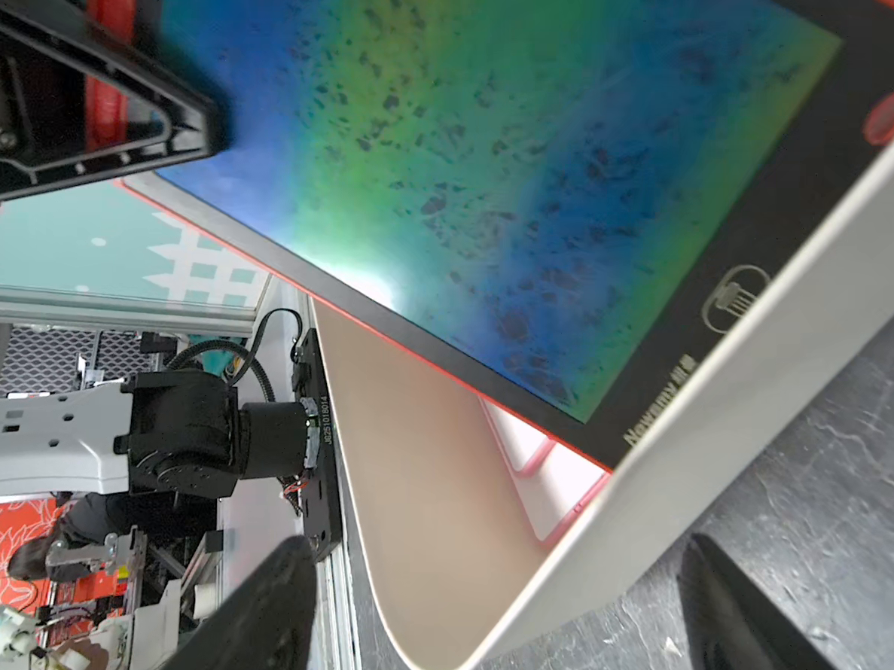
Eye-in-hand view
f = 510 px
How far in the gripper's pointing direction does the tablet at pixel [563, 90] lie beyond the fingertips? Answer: 7.9 centimeters.
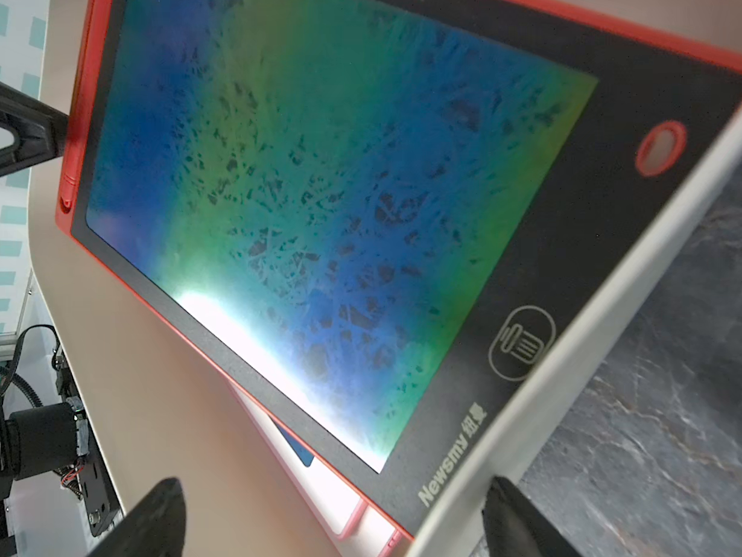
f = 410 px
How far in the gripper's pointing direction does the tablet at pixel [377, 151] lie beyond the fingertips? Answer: 5.6 centimeters.
